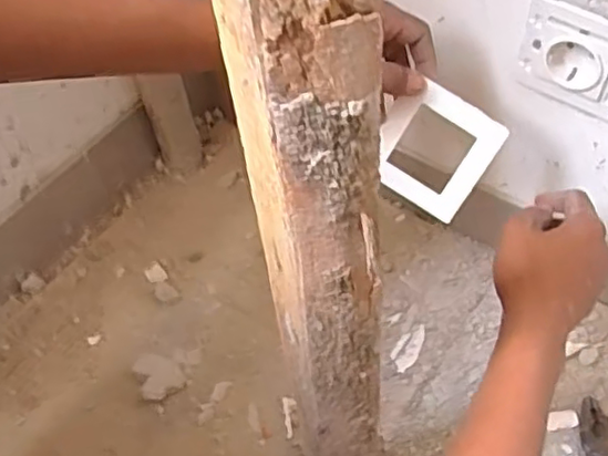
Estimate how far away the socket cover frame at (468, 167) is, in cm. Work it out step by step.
Opposite edges: (387, 103), (487, 169)
Actual size ≈ 9.2 cm
Size in pixels = √((487 - 387)² + (169 - 103)²) = 120 px
Focal length ≈ 700 px
Depth = focal length · actual size / size in pixels = 700 · 9.2 / 120 = 53.7 cm
